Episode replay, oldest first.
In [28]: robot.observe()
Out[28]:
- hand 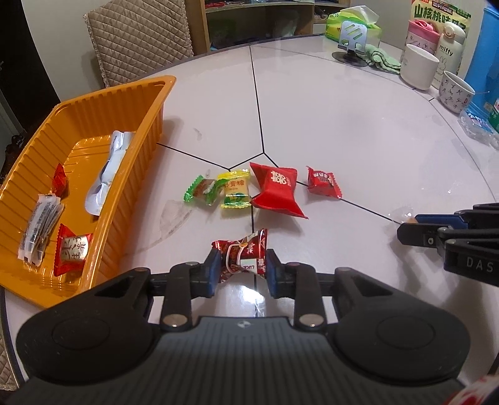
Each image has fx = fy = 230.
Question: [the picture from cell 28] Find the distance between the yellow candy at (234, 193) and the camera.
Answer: About 8.2 inches.

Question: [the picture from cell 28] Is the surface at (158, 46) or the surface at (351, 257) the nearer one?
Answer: The surface at (351, 257).

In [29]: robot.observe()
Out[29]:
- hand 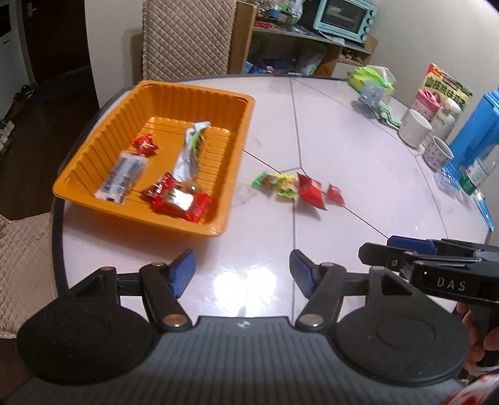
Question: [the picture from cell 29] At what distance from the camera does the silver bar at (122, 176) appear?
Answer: About 11.2 inches.

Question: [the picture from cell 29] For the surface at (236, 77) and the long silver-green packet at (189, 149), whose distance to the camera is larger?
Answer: The surface at (236, 77).

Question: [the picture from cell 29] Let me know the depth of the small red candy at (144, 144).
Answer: About 13.1 inches.

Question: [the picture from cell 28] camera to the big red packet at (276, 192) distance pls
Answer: About 7.3 inches.

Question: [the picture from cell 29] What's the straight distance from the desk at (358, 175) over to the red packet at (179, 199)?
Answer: About 13.1 inches.

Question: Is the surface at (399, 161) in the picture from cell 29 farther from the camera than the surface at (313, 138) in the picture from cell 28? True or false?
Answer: True.

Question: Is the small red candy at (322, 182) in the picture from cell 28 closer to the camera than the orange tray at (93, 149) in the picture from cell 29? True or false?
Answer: True.

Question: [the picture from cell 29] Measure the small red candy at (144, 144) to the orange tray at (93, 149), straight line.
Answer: About 3.4 inches.

